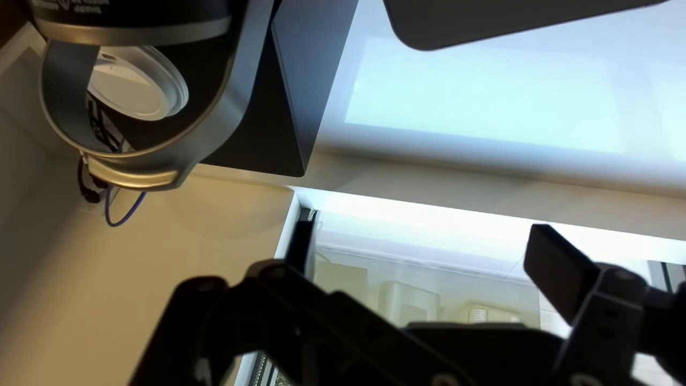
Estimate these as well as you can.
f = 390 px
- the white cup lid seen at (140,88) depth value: 32.2 centimetres
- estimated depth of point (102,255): 87.1 centimetres
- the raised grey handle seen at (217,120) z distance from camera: 22.7 centimetres
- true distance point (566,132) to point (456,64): 27.1 centimetres
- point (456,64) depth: 70.2 centimetres
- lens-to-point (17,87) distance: 88.8 centimetres
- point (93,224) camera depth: 90.9 centimetres
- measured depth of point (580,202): 86.5 centimetres
